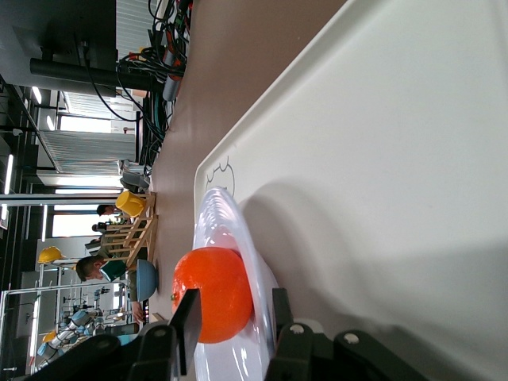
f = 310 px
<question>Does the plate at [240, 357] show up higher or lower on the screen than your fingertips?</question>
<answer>lower</answer>
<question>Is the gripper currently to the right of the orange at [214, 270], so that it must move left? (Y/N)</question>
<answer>Y</answer>
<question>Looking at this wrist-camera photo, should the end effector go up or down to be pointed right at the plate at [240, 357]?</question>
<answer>down</answer>
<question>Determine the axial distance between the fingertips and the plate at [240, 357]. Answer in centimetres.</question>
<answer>8.3 centimetres</answer>
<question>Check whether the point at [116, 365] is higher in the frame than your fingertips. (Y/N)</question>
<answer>N</answer>
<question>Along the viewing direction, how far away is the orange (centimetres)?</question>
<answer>20.1 centimetres</answer>
